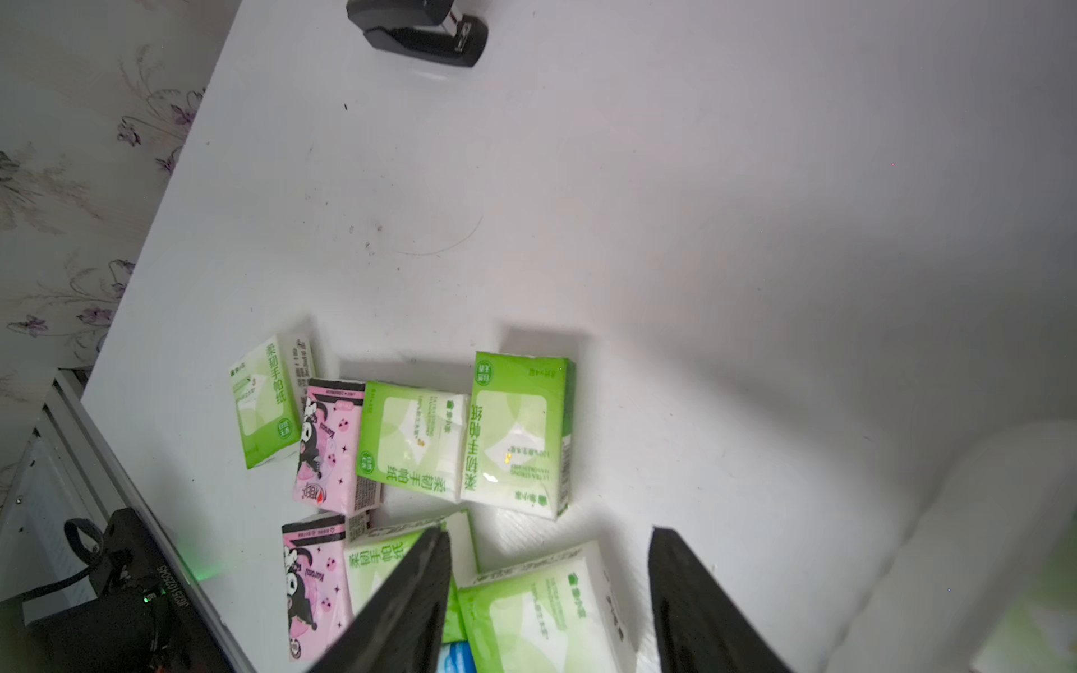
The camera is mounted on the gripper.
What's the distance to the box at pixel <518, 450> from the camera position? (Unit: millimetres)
about 183 mm
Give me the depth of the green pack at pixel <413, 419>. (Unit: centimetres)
about 20.8 cm
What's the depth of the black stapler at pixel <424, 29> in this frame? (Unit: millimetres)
about 251 mm
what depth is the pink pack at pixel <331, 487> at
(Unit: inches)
about 8.9 in
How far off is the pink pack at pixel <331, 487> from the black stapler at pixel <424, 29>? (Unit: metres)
about 0.280 m
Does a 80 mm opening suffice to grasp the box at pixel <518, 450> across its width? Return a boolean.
true
